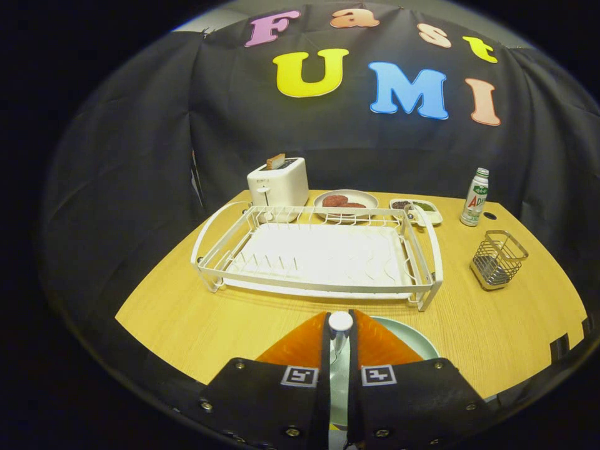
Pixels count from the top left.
depth of the silver metal spoon at (340, 326): 10.8 centimetres.
point (225, 184) or point (385, 172) in front: Point (385, 172).
distance from camera to point (255, 195): 51.2 centimetres.
point (355, 82) depth from viewpoint: 60.8 centimetres.
point (225, 184) ↔ the silver metal spoon at (340, 326) distance: 93.5 centimetres.
depth at point (440, 335): 19.7 centimetres.
camera depth of point (455, 297): 25.1 centimetres.
